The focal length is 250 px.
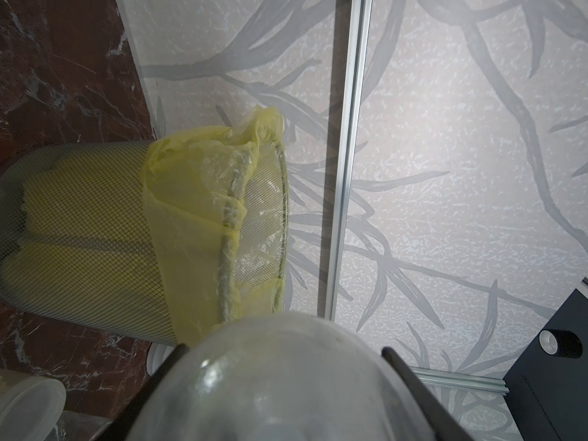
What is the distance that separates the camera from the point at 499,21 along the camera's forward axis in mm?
369

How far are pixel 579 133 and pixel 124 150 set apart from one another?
69.3cm

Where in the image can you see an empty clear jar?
(285, 385)

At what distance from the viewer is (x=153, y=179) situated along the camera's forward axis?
0.190 metres

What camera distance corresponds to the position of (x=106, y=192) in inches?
8.90

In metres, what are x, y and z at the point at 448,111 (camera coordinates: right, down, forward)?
(0.275, -0.182, 0.439)

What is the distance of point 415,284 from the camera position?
2.142 ft

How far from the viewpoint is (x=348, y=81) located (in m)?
0.401

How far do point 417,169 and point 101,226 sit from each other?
20.35 inches

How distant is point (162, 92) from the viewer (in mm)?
489

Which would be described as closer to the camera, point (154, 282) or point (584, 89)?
point (154, 282)

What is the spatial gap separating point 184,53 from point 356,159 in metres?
0.374

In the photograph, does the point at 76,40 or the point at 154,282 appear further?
the point at 76,40

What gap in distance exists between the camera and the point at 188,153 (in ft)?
0.633

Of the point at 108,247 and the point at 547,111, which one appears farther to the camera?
the point at 547,111

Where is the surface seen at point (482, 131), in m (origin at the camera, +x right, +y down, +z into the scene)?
(0.341, -0.151, 0.447)

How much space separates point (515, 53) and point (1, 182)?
27.18 inches

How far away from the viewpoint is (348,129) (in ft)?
1.457
